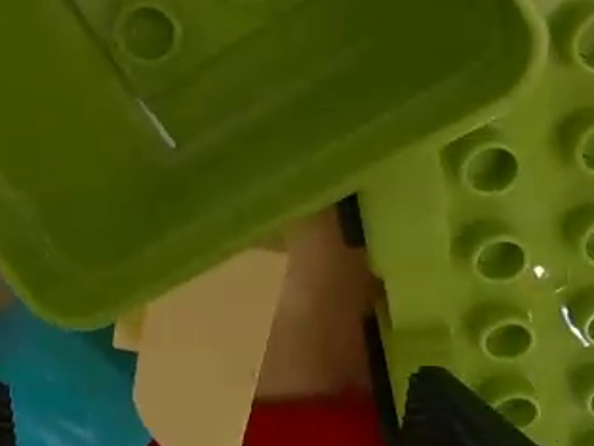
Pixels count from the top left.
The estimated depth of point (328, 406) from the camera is 16.4 cm.
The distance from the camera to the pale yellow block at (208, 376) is 12.6 cm.
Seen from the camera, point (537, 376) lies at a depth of 13.9 cm.
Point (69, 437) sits 13.6 cm from the camera.
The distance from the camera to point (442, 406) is 8.6 cm.
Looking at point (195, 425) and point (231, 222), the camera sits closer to point (231, 222).
